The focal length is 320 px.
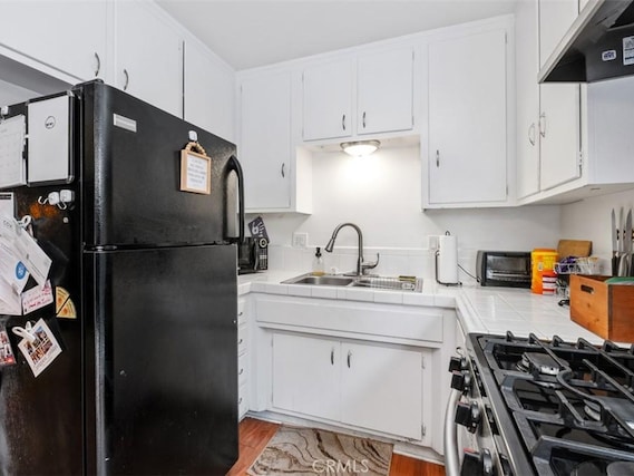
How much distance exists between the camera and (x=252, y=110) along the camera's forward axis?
2.24 metres

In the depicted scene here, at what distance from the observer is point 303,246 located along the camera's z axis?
95.6 inches

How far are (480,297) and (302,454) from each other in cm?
120

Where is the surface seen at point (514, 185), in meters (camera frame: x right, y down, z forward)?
(1.04, -0.28, 1.76)

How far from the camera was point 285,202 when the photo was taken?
2.20 m

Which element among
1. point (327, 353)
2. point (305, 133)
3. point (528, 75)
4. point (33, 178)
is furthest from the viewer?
point (305, 133)

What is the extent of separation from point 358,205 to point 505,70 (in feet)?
3.64

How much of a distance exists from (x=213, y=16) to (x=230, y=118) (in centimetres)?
63

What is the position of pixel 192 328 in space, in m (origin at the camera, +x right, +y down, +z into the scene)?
(-0.45, 0.32, 1.15)

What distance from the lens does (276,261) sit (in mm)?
2496

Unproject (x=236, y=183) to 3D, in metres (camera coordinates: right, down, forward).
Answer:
(-0.37, -0.25, 1.45)

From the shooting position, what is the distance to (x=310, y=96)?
2.11 meters

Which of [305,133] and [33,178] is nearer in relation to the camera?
[33,178]

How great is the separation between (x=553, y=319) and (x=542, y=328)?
15cm

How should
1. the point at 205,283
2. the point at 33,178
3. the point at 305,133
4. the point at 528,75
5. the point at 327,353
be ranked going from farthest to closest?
the point at 305,133 → the point at 327,353 → the point at 528,75 → the point at 205,283 → the point at 33,178

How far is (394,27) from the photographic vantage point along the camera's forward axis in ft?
6.01

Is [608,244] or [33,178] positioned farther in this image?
[608,244]

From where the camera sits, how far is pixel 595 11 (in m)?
0.66

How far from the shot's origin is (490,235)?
203 centimetres

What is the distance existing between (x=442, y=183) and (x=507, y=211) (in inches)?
18.4

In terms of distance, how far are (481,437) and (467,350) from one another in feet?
1.04

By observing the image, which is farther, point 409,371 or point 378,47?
point 378,47

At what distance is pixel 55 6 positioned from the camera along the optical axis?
1139mm
